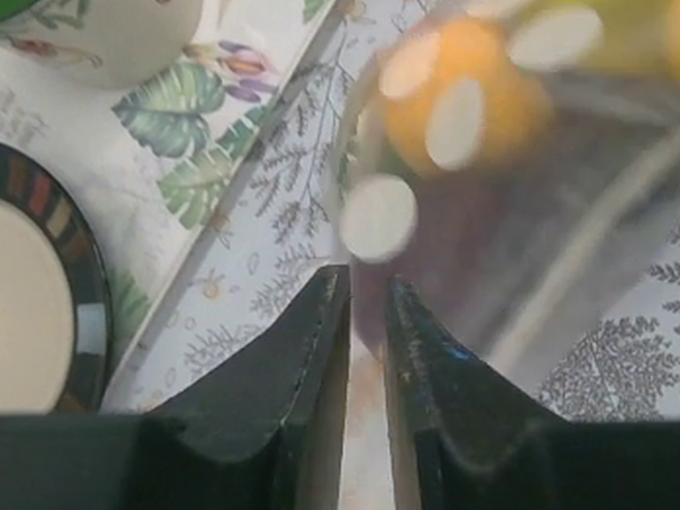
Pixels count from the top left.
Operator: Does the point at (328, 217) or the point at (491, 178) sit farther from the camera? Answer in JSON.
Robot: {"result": "point at (328, 217)"}
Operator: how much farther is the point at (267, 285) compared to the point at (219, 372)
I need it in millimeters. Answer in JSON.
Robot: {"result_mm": 325}
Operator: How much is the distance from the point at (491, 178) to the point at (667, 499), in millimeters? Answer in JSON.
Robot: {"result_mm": 174}
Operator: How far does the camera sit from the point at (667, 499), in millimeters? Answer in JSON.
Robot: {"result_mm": 32}
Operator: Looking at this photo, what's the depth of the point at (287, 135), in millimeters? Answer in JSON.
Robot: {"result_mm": 420}
